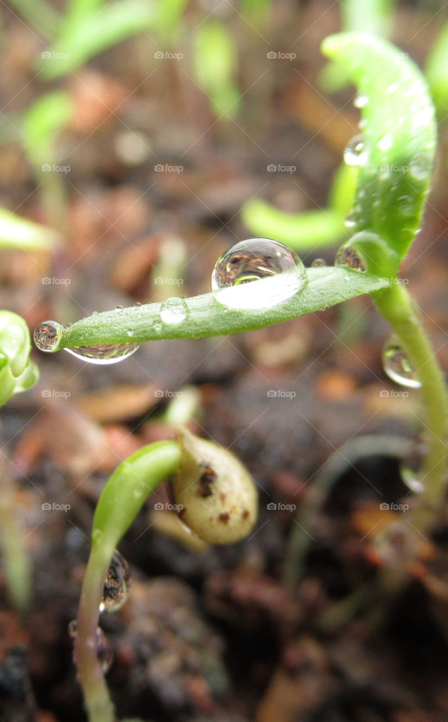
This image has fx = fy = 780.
### What's the z-distance of the green leaf located at (217,312) from the camera, in mm? A rough figure will do. Tell me briefly.
About 24 mm from the camera.

### What's the camera depth reading for the speckled seed located at (214,492), in mm? A rough figure will do. Tell me briefly.
Somewhere near 28 mm.

### Judging from the image, how far is the curled green leaf located at (389,139) from the speckled seed located at (214,492), in mm? A rough figure will do. Tell me briefly.
About 14 mm apart.

### distance the water droplet located at (258,269) and pixel (122,516)
Answer in mm. A rough figure will do. Tell me briefly.
It's about 10 mm.

### At what distance from the camera does the water droplet located at (258,269) appear, in mm? A rough figure will do. Tell me briefly.
I'd estimate 28 mm.

